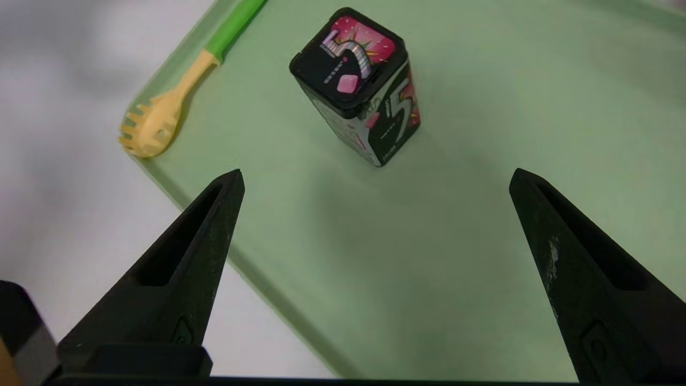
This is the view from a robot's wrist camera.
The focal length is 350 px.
Checking the food at (359,84) against the green tray at (508,108), the farther from the camera turns out to be the green tray.
The camera sees the point at (425,26) at a depth of 23.5 centimetres.
The distance from the camera to the point at (485,345) is 17.9 centimetres.
Of the point at (273,303) and the point at (15,224), the shallower in depth is the point at (273,303).
Measured from the camera, the point at (129,39) is 32.2 centimetres away.
Compared with the point at (489,291), the point at (142,244) is farther from the lens by 7.5 centimetres.
